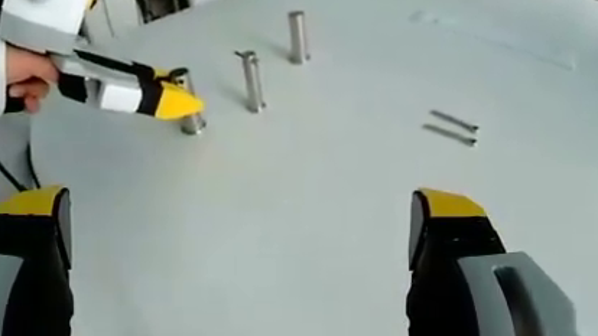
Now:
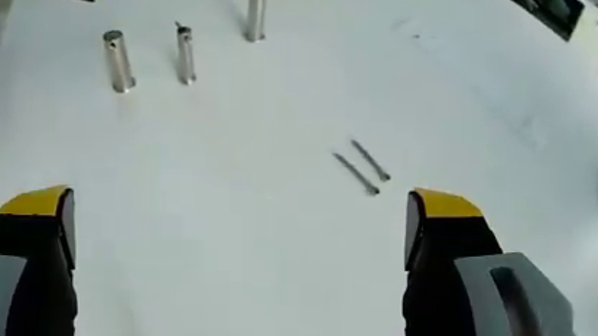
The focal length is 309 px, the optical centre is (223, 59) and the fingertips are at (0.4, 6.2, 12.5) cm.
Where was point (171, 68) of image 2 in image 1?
[235, 102]
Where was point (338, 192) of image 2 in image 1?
[443, 153]
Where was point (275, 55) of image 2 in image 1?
[325, 68]
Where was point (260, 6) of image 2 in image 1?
[301, 26]
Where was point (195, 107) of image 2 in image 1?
[277, 127]
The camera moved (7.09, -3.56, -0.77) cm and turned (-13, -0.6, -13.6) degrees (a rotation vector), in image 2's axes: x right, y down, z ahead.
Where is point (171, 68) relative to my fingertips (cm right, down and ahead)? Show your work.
In image 1: (235, 102)
Lens distortion: small
Without the rotation = (235, 102) rotated by (13, 0.6, 13.6) degrees = (236, 34)
Disparity in x = 236 - 171 = 65 px
Pixels from centre = 236 - 223 = 13 px
Depth = (focal length · move right - pixels from centre · move ahead) / disparity = (309 · 7.09 - 13 · (-0.77)) / 65 = (2190.81 - (-10.01)) / 65 = 2200.82 / 65 = 33.9 cm
Right of the camera = (x - centre x) · depth / focal length = (171 - 223) · 33.9 / 309 = -5.7 cm
Down from the camera = (y - centre y) · depth / focal length = (68 - 59) · 33.9 / 309 = 1.0 cm
From the fingertips = (right, down, depth) - fingertips = (-5.7, 1.0, 33.9) - (0.4, 6.2, 12.5) = (-6.1, -5.2, 21.4) cm
Between the fingers? no
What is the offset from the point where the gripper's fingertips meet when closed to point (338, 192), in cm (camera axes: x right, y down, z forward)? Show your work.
In image 1: (443, 153)
Lens distortion: too large to triangulate
Depth by eye ≈ 21.8 cm
Right of the camera ≈ 9.2 cm
Down from the camera ≈ 10.6 cm
From the fingertips = (right, down, depth) - fingertips = (9.2, 10.6, 21.8) - (0.4, 6.2, 12.5) = (8.8, 4.4, 9.3) cm
Between the fingers? no
